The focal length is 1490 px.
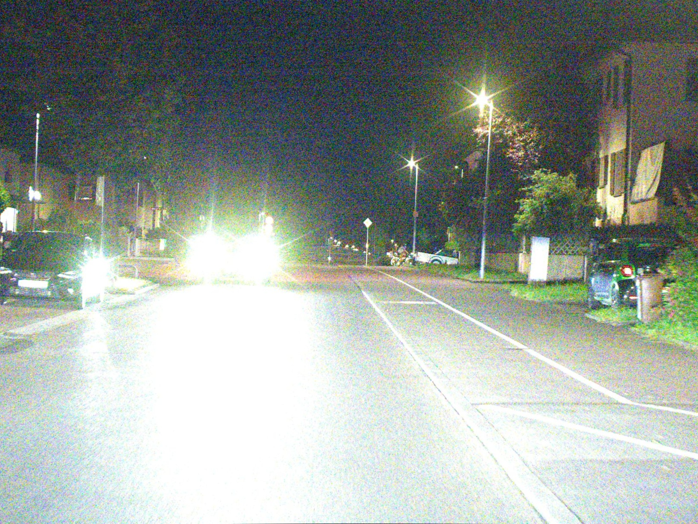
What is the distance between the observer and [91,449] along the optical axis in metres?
10.4

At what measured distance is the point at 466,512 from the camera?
8.33m

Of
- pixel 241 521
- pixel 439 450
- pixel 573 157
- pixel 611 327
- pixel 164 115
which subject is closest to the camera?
pixel 241 521

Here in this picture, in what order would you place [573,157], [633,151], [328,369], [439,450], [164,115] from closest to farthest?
[439,450]
[328,369]
[164,115]
[633,151]
[573,157]

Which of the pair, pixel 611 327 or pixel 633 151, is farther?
pixel 633 151

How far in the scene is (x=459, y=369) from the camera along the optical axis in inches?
665

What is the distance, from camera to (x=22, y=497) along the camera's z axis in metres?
8.54

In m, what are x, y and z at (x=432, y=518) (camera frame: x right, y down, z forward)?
(0.46, 1.39, 8.14)

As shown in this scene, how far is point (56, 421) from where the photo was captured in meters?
11.9

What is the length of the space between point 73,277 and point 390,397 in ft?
48.7

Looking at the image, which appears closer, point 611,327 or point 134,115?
point 611,327

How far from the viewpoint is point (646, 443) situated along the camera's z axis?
1080cm

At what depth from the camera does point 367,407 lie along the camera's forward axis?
13.3m

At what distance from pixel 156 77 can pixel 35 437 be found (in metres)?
28.5

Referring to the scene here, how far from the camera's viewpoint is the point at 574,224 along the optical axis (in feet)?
163

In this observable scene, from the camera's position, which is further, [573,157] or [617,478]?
[573,157]

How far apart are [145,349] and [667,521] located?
38.9 ft

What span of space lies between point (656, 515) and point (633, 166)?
42073mm

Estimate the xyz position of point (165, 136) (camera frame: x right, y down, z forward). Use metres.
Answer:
(-4.60, -3.12, 37.38)

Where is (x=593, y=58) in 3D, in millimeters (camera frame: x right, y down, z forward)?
(10223, -8464, 62537)

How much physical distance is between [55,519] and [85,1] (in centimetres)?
3234

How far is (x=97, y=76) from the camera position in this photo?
37847 mm

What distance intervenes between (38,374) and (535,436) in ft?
21.1
